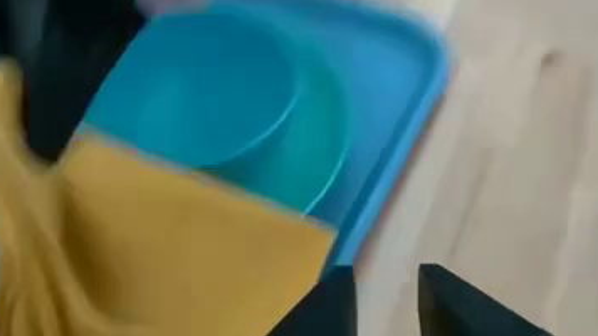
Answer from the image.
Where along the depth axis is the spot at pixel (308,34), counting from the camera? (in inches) Close to 20.4 inches.
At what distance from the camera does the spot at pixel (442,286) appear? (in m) Depth: 0.091 meters.
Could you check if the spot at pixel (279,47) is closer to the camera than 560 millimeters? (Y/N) Y.
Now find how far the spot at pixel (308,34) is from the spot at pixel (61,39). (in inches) It's about 13.4 inches.
